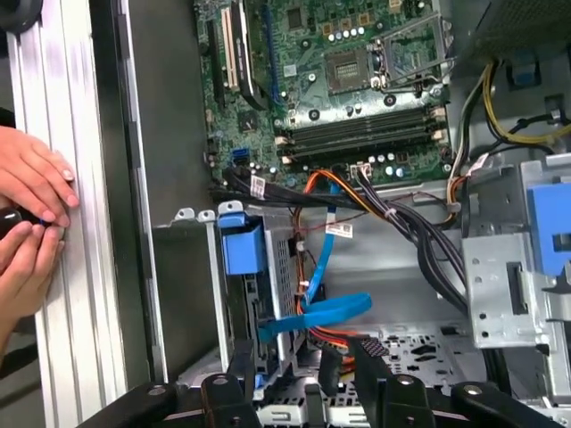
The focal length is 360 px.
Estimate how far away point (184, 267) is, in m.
0.317
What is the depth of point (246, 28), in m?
0.311
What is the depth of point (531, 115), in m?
0.325
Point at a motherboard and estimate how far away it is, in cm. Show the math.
Pixel: (316, 84)
Endpoints: (203, 94), (447, 94)
Apparent size = 447 - 203 = 244 px
Actual size: about 25.5 cm
Distance = focal length * actual size / apparent size = 360 * 25.5 / 244 = 37.6 cm
